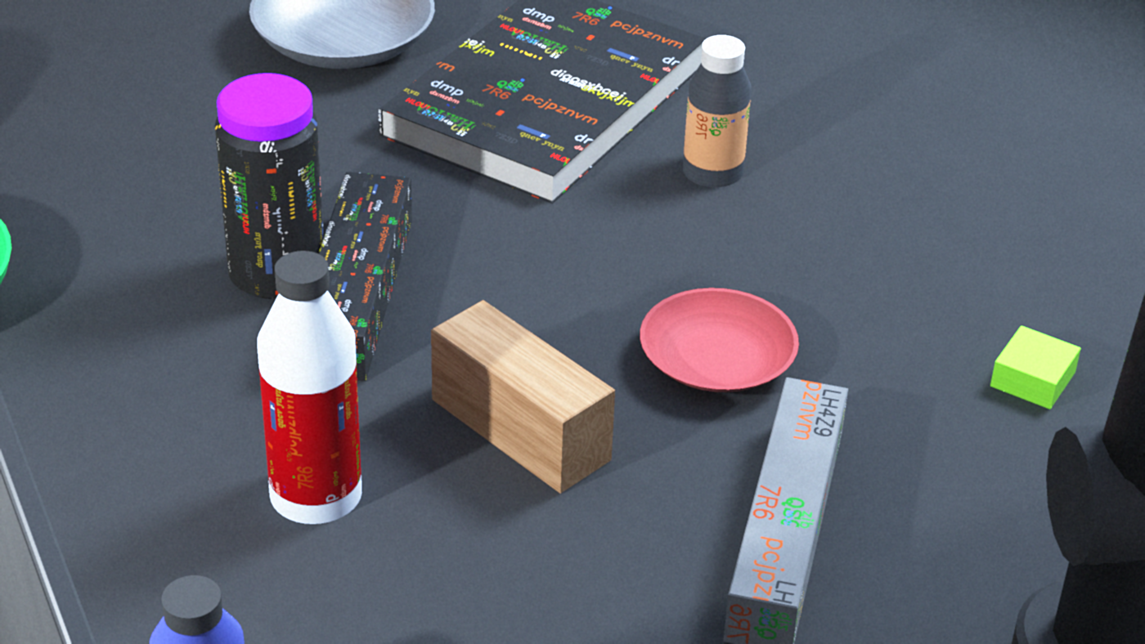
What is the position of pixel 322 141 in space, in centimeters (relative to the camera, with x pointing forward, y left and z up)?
(162.1, 18.7, 13.5)

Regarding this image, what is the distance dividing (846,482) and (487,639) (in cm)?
25.8

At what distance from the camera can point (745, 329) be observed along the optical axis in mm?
1455

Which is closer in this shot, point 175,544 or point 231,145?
point 175,544

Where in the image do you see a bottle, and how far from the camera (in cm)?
(717, 114), 155.0 cm

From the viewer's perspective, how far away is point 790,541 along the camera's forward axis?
1.252m

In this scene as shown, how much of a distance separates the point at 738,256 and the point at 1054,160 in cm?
27.6

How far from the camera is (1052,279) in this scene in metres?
1.516

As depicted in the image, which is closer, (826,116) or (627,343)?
(627,343)

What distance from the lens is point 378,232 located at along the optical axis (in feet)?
4.826

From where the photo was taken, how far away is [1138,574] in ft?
3.738

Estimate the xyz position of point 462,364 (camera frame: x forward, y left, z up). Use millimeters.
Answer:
(1351, 68, -26)

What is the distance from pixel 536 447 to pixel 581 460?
0.093 ft

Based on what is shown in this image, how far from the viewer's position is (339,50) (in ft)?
5.620

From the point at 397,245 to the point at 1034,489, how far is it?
45.8 centimetres

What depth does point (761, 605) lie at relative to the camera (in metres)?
1.217

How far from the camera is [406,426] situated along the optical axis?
1.379 metres

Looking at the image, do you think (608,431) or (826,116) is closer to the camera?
(608,431)
